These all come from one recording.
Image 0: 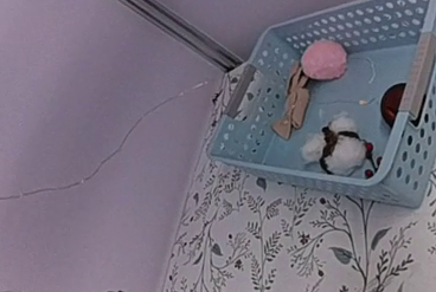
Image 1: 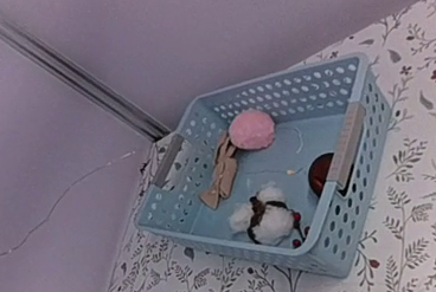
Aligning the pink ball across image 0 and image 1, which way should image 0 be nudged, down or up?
Down

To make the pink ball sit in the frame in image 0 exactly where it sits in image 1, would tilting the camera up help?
Yes

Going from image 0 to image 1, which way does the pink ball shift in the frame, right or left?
Left

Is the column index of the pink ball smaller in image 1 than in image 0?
Yes

